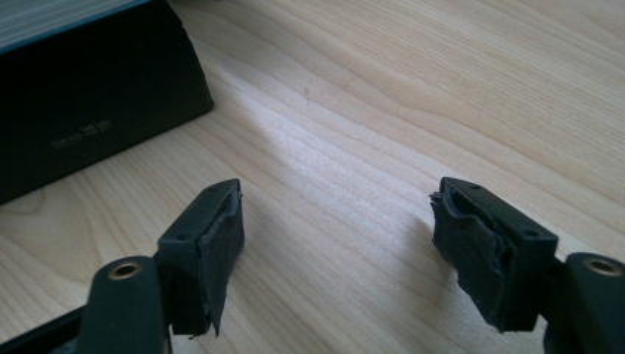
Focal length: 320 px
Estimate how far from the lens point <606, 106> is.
Approximately 134 millimetres
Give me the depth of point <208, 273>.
Approximately 64 millimetres
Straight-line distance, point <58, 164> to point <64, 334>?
Approximately 78 millimetres
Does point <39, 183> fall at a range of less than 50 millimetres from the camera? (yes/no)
No
